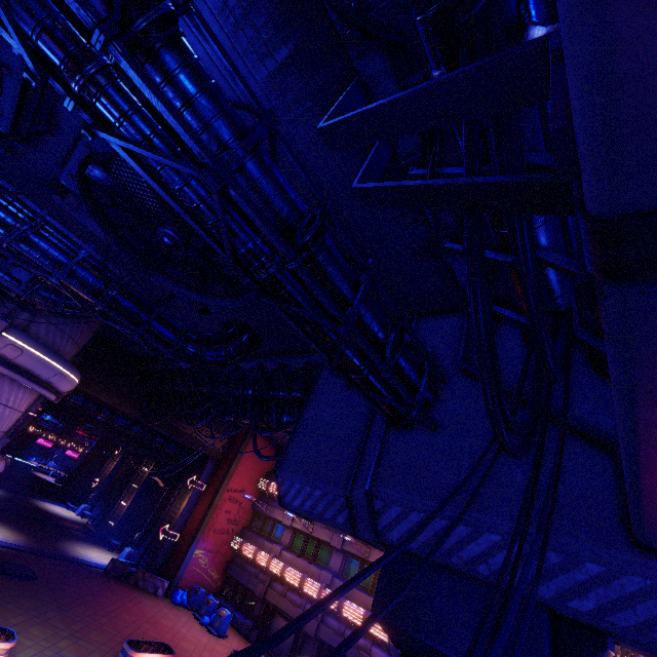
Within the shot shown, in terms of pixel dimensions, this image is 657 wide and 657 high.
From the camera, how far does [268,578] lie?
23.8 m

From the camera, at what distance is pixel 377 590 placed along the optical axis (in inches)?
245

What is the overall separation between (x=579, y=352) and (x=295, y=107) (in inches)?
264

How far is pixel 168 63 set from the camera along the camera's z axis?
10.5 ft

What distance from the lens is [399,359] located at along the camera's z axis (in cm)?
608

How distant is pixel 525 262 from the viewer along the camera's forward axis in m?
3.24

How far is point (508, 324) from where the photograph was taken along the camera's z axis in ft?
23.6

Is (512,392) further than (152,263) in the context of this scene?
No

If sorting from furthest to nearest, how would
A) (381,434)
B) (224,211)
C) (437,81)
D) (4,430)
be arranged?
1. (4,430)
2. (381,434)
3. (224,211)
4. (437,81)

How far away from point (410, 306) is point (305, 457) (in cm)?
548

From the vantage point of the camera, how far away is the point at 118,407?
76.3ft

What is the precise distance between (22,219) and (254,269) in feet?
27.0

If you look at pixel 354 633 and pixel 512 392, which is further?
pixel 512 392

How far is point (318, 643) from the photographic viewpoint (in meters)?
19.6

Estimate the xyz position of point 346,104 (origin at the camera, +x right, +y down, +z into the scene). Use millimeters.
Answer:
(236, -2953, 4324)

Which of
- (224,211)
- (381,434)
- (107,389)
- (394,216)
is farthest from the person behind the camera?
(107,389)

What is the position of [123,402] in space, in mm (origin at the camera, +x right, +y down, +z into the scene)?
(-14661, 5328, 23516)

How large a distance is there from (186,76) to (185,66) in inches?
3.4

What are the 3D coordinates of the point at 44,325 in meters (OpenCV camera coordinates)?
(-12.82, -0.12, 14.84)

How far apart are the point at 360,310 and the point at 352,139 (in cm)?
249

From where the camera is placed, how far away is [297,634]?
67.7ft

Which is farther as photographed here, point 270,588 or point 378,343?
point 270,588

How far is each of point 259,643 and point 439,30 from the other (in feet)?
15.8
